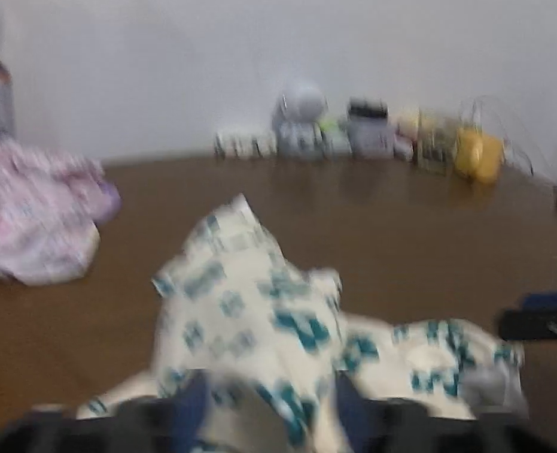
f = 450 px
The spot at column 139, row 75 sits 68.9 cm from the camera.
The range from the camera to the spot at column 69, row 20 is 59.7 cm.
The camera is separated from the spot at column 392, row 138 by 89.9 cm.
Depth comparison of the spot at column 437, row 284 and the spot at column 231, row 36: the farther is the spot at column 231, row 36.
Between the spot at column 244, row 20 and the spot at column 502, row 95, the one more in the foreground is the spot at column 244, row 20.
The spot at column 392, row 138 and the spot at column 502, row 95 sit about 45.4 cm from each other.
